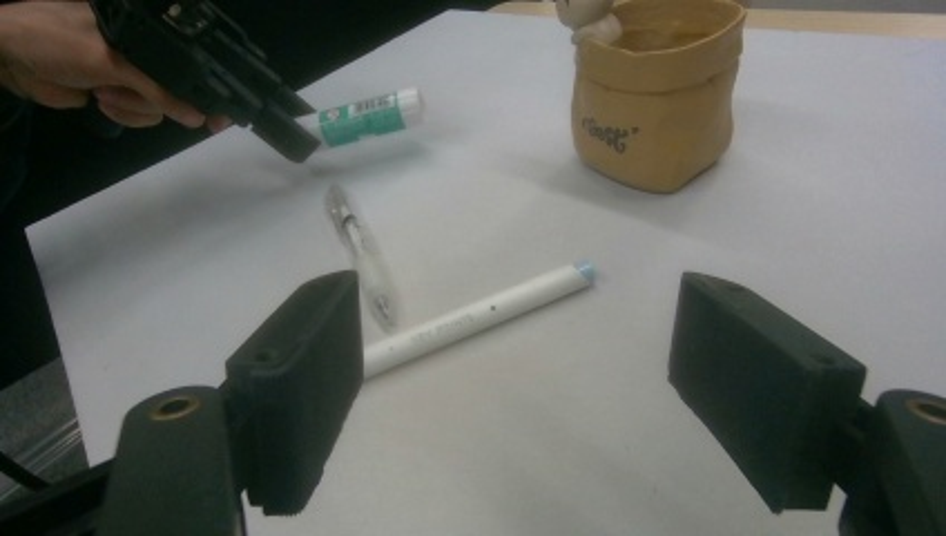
Prompt: From this vantage point, how far off is the white pen near [570, 278]? Use a full sentence.
Response: From the viewpoint of this photo, the white pen near [570, 278] is 21.7 cm away.

Prompt: The glue stick near [382, 115] — how wide is it in reality? Use a full sentence.
Response: To fit around the glue stick near [382, 115], the fingers should spread 2.5 cm.

Prompt: What's the biggest dimension of the glue stick near [382, 115]? Use a full sentence.
Response: At full length, the glue stick near [382, 115] measures close to 8.0 cm.

